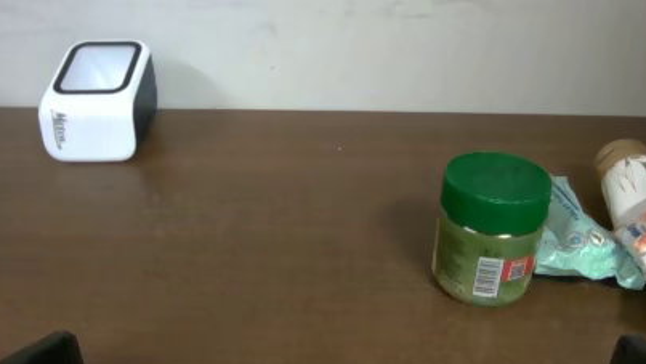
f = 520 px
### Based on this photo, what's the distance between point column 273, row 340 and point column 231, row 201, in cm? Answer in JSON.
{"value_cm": 16.8}

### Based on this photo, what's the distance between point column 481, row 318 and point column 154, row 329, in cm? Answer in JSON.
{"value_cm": 21.0}

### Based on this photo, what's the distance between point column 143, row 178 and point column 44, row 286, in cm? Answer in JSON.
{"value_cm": 15.1}

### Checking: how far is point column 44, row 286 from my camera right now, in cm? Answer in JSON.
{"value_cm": 37.0}

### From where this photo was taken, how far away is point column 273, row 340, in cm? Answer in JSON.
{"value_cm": 32.5}

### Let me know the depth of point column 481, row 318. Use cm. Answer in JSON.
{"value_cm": 33.9}

